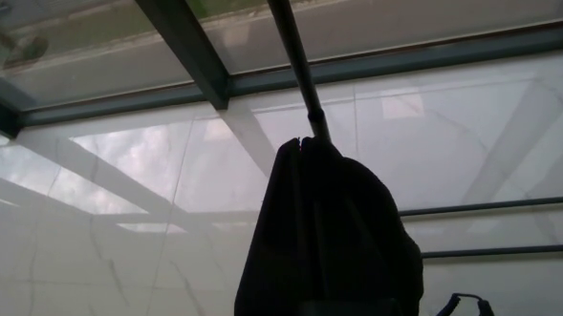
The camera is separated from the spot at pixel [334, 44] by 135 cm.
The camera is separated from the spot at pixel [402, 70] by 136 cm.
The camera is separated from the spot at pixel [506, 54] by 125 cm.
The camera is separated from the spot at pixel [19, 99] by 178 cm.
The camera is separated from the spot at pixel [117, 186] by 149 cm.
